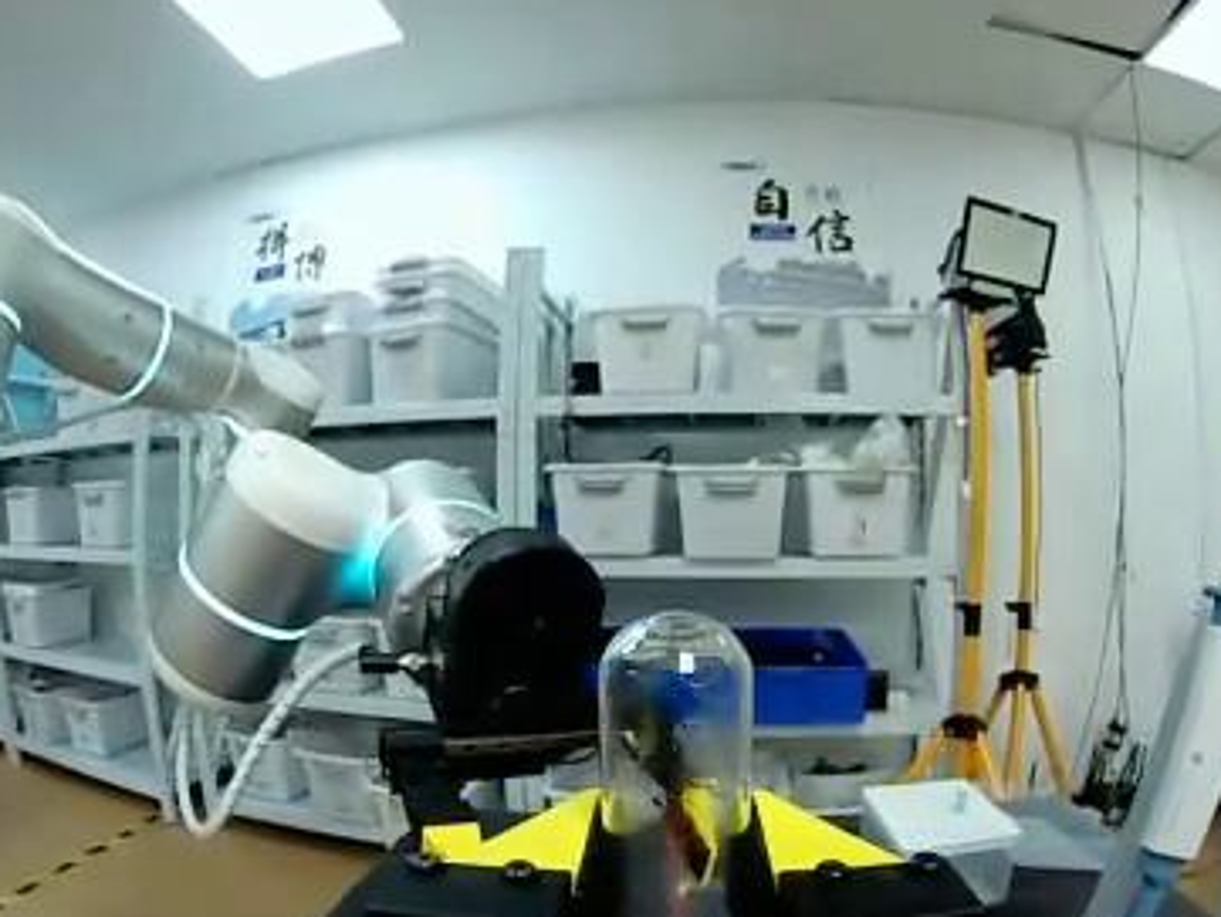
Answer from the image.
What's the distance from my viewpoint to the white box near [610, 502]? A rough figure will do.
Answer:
178 centimeters.
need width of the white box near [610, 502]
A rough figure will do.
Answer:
25 centimeters.
